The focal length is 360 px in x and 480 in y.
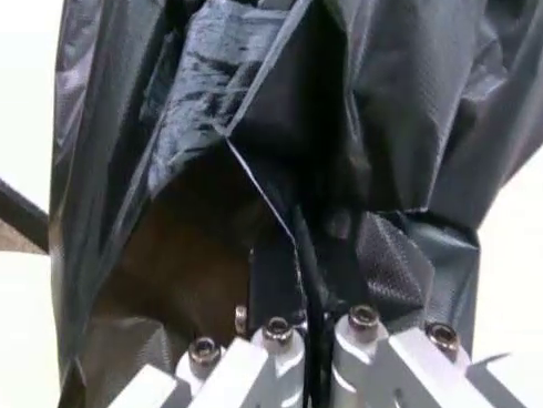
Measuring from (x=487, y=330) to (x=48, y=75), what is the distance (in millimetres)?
494

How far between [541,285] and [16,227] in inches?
24.73

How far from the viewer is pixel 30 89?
1.358 feet

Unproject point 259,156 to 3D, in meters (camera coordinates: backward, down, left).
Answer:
(-0.110, -0.011, 0.004)

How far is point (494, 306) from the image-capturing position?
32.2 centimetres

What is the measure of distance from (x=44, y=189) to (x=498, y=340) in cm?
54.0

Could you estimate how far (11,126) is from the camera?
445mm

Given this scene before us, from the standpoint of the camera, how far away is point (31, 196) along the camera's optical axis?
0.480 metres

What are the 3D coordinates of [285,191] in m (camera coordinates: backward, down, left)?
(-0.115, -0.003, -0.004)

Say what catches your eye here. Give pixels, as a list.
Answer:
- garbage bag (237, 183)

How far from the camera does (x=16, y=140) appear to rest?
0.451 m

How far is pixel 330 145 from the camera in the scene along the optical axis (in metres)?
0.113

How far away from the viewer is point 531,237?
294mm

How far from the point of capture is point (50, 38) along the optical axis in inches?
14.93
